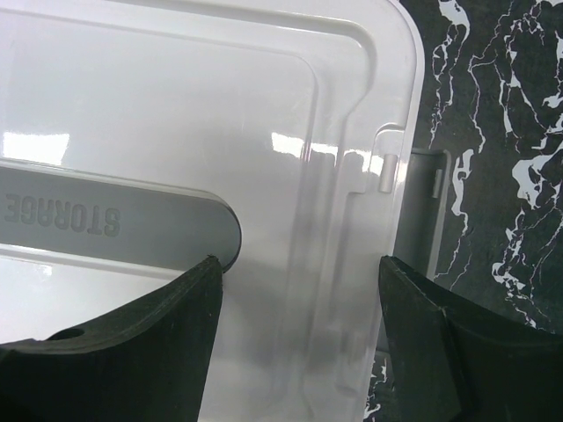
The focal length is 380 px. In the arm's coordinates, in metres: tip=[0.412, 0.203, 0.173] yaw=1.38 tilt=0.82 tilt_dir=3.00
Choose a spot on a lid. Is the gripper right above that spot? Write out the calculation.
Lid: pixel (202, 122)
Where the gripper would land: (285, 259)
Gap right in the picture ~ -0.032 m
Gap up in the picture ~ 0.053 m
Picture right, in the arm's axes = (cos(yaw), sin(yaw)) = (cos(1.38), sin(1.38)) = (0.190, 0.982)
Picture up, in the arm's axes = (-sin(yaw), cos(yaw)) = (-0.982, 0.190)
Move = gap right * picture right + gap up * picture up = -0.032 * (0.190, 0.982) + 0.053 * (-0.982, 0.190) = (-0.058, -0.021) m
Goal = tip + move = (0.412, 0.203) + (-0.058, -0.021) = (0.354, 0.182) m
Length of the move = sqrt((-0.058)**2 + (-0.021)**2) = 0.062 m
Lined up (within 0.02 m)? 0.062 >= 0.02, so no
